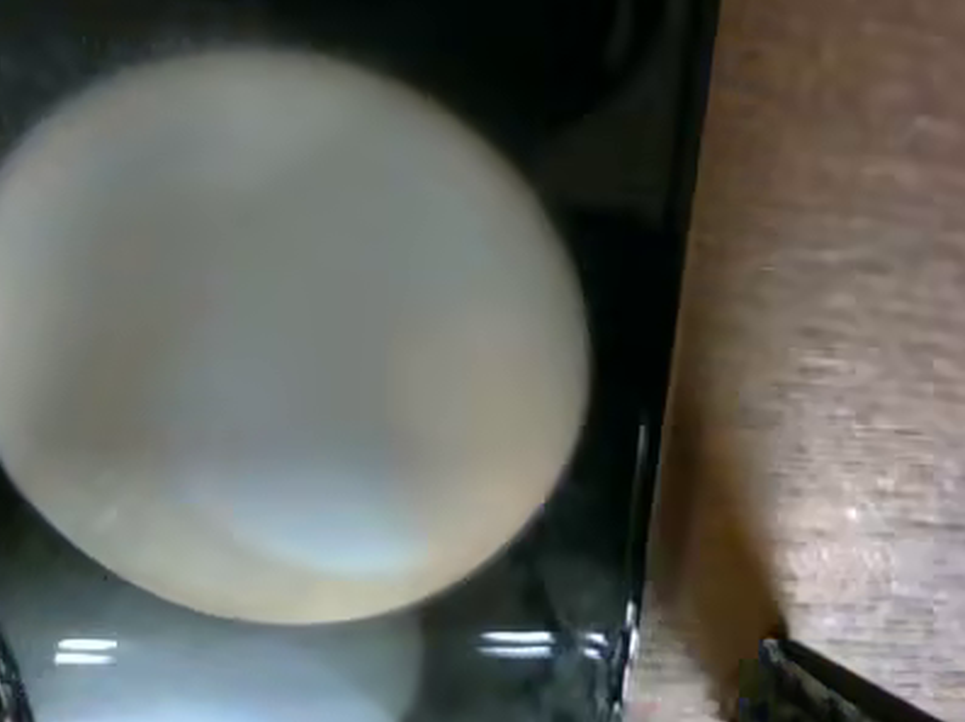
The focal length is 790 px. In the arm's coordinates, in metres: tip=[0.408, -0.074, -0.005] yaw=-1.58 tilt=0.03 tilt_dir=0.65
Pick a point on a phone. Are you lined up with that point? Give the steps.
Phone: pixel (314, 446)
Spot straight below the gripper: (383, 677)
Gap right in the picture ≈ -0.007 m
Gap up in the picture ≈ 0.033 m
Picture right, in the arm's axes = (cos(yaw), sin(yaw)) = (cos(-1.58), sin(-1.58)) = (-0.009, -1.000)
Picture up, in the arm's axes = (-sin(yaw), cos(yaw)) = (1.000, -0.009)
Move = gap right × picture right + gap up × picture up = -0.007 × (-0.009, -1.000) + 0.033 × (1.000, -0.009) = (0.033, 0.007) m
Goal = tip + move = (0.408, -0.074) + (0.033, 0.007) = (0.441, -0.067) m
Distance to move = √(0.033² + 0.007²) = 0.034 m
Lined up (within 0.02 m)? 0.034 ≥ 0.02, so no
